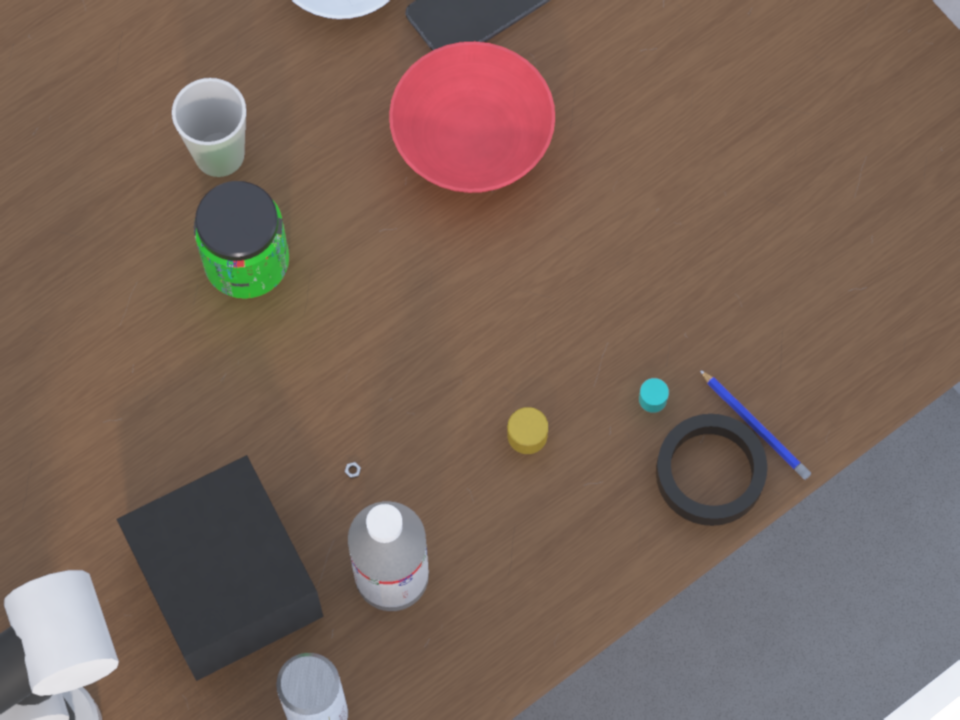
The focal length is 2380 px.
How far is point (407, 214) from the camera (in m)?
2.29
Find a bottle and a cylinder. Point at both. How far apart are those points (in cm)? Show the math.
Bottle: pixel (389, 555), depth ≈ 202.4 cm
Cylinder: pixel (527, 430), depth ≈ 218.4 cm
Difference across the image ≈ 15.7 cm
Depth difference = 218.4 - 202.4 = 16.0 cm
Straight-line distance = √(difference across the image² + depth difference²) = √(15.7² + 16.0²) = 22.4 cm
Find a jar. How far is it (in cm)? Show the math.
Location: (241, 239)
Opposite edges: (199, 250), (283, 229)
Size in the image = √((283 - 199)² + (250 - 229)²) = 87 px
Actual size ≈ 7.9 cm
Depth = focal length × actual size / size in the image = 2380 × 7.9 / 87 = 216.1 cm
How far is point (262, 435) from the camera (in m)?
2.21
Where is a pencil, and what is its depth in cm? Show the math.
Location: (757, 426)
Opposite edges: (701, 371), (808, 476)
Size in the image = √((808 - 701)² + (476 - 371)²) = 150 px
Actual size ≈ 14.0 cm
Depth = focal length × actual size / size in the image = 2380 × 14.0 / 150 = 222.1 cm
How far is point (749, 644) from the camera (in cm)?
282.2
